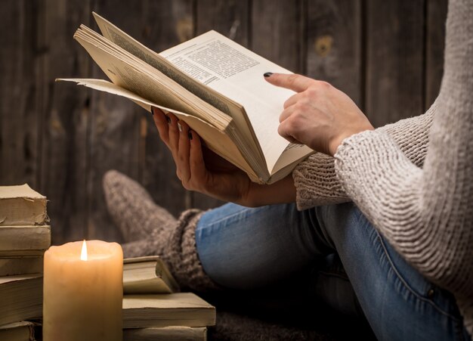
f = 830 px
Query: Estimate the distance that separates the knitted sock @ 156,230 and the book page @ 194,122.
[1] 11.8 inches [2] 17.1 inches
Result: [2] 17.1 inches
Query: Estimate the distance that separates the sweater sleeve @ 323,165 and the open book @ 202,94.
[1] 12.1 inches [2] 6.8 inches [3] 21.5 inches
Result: [2] 6.8 inches
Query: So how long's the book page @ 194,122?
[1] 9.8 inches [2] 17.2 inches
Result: [1] 9.8 inches
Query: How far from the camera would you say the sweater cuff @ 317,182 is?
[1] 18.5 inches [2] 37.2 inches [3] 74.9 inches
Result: [2] 37.2 inches
